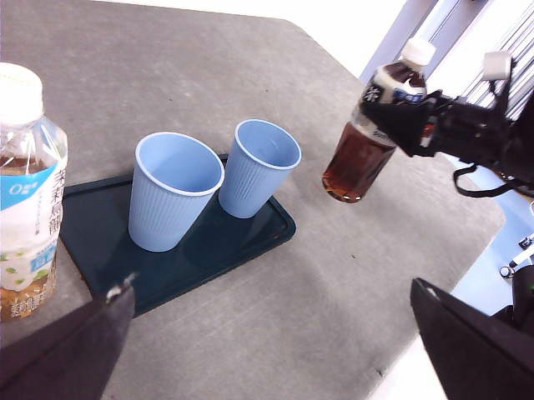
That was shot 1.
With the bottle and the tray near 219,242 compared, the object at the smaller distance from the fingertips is the bottle.
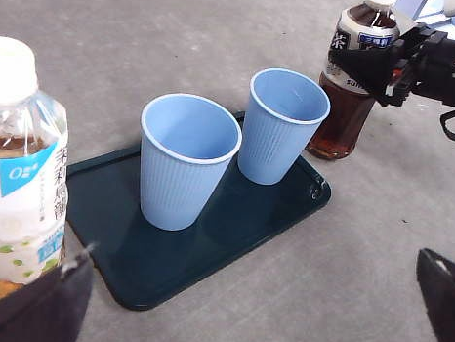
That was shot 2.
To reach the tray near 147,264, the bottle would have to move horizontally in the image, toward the right.
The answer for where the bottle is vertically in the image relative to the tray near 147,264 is up.
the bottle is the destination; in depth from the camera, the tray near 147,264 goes closer
